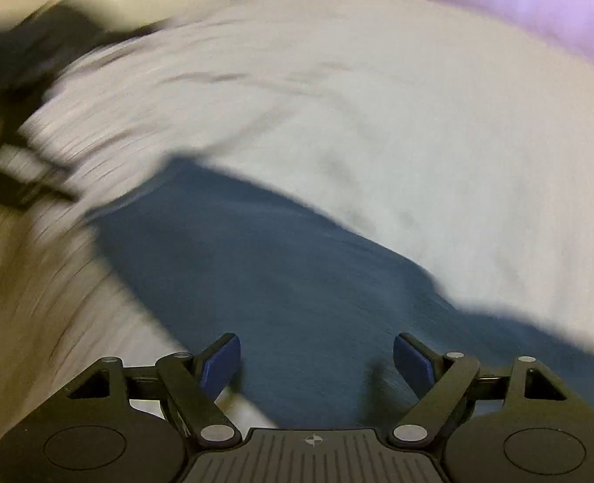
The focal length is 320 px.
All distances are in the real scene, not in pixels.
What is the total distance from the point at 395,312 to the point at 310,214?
94mm

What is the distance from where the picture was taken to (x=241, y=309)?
195 mm

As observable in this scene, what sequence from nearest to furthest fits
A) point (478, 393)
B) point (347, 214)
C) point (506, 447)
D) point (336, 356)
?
point (506, 447) → point (478, 393) → point (336, 356) → point (347, 214)

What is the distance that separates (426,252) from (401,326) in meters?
0.067

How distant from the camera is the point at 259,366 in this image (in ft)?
0.572

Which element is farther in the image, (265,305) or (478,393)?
(265,305)

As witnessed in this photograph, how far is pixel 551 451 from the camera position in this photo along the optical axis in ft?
0.122

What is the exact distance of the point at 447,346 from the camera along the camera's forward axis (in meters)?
0.175

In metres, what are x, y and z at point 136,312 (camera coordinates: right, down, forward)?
(-0.106, 0.045, 0.197)

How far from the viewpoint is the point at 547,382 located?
62mm

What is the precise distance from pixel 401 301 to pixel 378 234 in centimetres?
5.6

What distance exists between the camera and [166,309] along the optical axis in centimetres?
19.7

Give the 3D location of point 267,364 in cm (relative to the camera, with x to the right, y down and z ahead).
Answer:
(-1.7, 6.8, 17.4)

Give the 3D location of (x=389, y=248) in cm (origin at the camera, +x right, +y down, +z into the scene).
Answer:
(6.4, 0.4, 22.5)

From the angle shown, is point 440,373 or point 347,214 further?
point 347,214

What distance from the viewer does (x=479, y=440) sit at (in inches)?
1.82

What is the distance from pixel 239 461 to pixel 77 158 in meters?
0.339

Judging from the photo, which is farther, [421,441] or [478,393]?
[478,393]

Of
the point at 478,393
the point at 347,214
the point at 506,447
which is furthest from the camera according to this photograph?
the point at 347,214

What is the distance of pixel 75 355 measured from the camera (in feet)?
0.592

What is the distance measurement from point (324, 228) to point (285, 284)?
53 mm

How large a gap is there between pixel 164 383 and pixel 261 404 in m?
0.103

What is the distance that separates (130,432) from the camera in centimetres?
5.1
